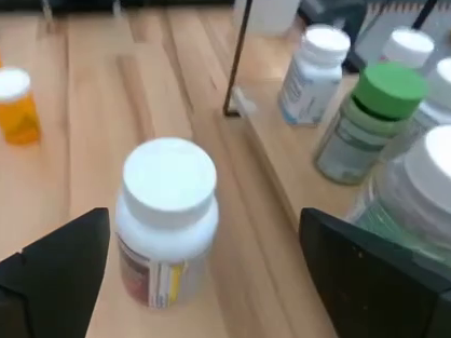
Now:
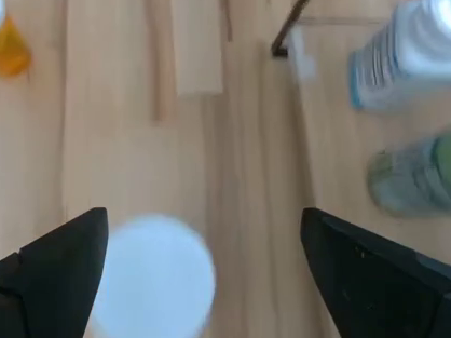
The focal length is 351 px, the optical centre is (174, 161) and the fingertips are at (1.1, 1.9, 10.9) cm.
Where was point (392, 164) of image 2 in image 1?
[324, 141]
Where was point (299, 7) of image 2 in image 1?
[234, 73]
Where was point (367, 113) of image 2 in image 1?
[299, 126]
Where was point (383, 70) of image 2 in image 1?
[297, 86]
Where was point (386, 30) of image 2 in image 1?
[291, 65]
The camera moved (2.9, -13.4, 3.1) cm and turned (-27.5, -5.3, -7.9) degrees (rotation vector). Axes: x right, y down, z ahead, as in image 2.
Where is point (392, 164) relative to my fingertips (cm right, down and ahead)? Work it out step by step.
In image 1: (324, 141)
Lens distortion: small
Corrected for the turn = (324, 141) rotated by (27.5, 5.3, 7.9) degrees = (405, -24)
Parallax in y = -24 - 164 = -188 px
Pixels from centre = -24 - 161 = -185 px
Depth = (focal length * move down - pixels from centre * move ahead) / parallax = (351 * (-13.4) - (-185) * 3.1) / (-188) = (-4703.4 - (-573.5)) / (-188) = -4129.9 / (-188) = 22.0 cm
Right of the camera = (x - centre x) * depth / focal length = (392 - 174) * 22.0 / 351 = 13.7 cm
Down from the camera = (y - centre y) * depth / focal length = (164 - 161) * 22.0 / 351 = 0.2 cm
From the fingertips = (right, down, depth) - fingertips = (13.7, 0.2, 22.0) - (1.1, 1.9, 10.9) = (12.6, -1.7, 11.1) cm
Between the fingers? no
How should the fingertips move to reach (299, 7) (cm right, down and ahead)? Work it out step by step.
In image 1: (234, 73)
Lens distortion: small
Corrected for the turn = (234, 73) rotated by (27.5, 5.3, 7.9) degrees = (321, -139)
Parallax in y = -139 - 7 = -146 px
Pixels from centre = -139 - 161 = -300 px
Depth = (focal length * move down - pixels from centre * move ahead) / parallax = (351 * (-13.4) - (-300) * 3.1) / (-146) = (-4703.4 - (-930)) / (-146) = -3773.4 / (-146) = 25.8 cm
Right of the camera = (x - centre x) * depth / focal length = (299 - 174) * 25.8 / 351 = 9.2 cm
Down from the camera = (y - centre y) * depth / focal length = (7 - 161) * 25.8 / 351 = -11.3 cm
From the fingertips = (right, down, depth) - fingertips = (9.2, -11.3, 25.8) - (1.1, 1.9, 10.9) = (8.1, -13.2, 14.9) cm
Between the fingers? no
